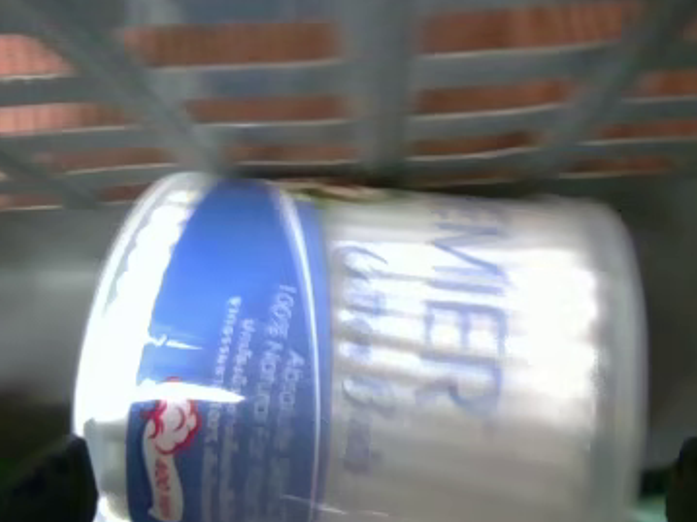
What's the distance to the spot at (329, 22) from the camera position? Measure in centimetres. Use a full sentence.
Relative to the camera, the spot at (329, 22) sits at a depth of 7.3 cm.
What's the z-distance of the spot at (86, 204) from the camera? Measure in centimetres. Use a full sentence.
Seen from the camera, the spot at (86, 204) lies at a depth of 15.7 cm.
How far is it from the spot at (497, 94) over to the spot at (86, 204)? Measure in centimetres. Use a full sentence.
The actual distance between the spot at (497, 94) and the spot at (86, 204) is close to 10.6 cm.
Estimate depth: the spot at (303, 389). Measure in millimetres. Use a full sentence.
The distance from the camera to the spot at (303, 389) is 95 mm.
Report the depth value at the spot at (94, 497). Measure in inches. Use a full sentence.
Seen from the camera, the spot at (94, 497) lies at a depth of 3.9 in.
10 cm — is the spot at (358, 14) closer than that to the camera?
yes
